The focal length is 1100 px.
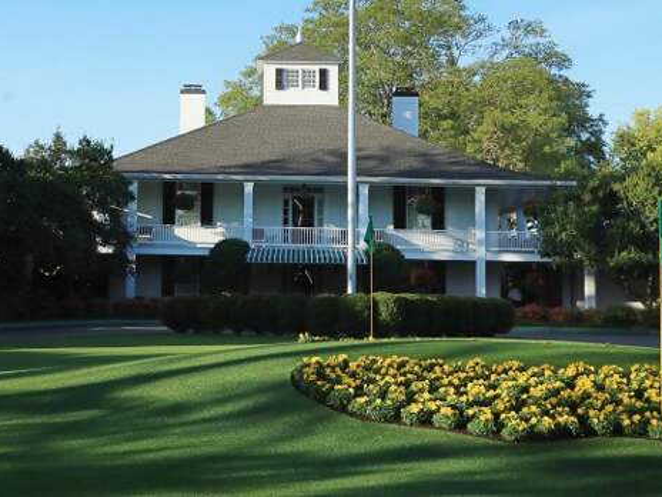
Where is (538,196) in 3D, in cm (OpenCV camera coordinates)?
(898, -225, 4731)

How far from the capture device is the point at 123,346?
2252 centimetres

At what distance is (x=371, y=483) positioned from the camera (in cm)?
976

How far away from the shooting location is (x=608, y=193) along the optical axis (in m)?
40.9

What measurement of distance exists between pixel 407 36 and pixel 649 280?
25891 millimetres

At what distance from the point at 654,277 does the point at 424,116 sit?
2325 cm

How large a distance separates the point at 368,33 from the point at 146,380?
50.1 metres

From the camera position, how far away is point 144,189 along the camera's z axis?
45.4 metres

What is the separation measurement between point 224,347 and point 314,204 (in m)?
26.9

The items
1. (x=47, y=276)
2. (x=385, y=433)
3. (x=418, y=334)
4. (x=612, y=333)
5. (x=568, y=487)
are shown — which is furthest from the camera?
(x=47, y=276)

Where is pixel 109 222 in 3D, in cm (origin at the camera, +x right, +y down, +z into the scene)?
(-829, -99, 4141)

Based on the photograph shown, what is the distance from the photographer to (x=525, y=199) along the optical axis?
163ft

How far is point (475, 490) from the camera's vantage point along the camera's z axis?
9.49m

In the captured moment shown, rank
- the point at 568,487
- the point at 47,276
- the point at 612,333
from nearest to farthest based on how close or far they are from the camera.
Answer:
the point at 568,487 → the point at 612,333 → the point at 47,276

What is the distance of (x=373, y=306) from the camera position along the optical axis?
23.8 meters

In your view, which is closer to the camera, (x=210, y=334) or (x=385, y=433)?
(x=385, y=433)

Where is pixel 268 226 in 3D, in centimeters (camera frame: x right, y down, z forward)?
(-256, -91, 4552)

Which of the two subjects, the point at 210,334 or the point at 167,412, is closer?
the point at 167,412

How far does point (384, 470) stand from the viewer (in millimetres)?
10286

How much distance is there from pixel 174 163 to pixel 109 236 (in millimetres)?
5122

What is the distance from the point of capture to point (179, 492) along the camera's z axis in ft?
31.5

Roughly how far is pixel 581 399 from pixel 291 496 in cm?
417

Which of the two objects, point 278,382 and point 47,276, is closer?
point 278,382
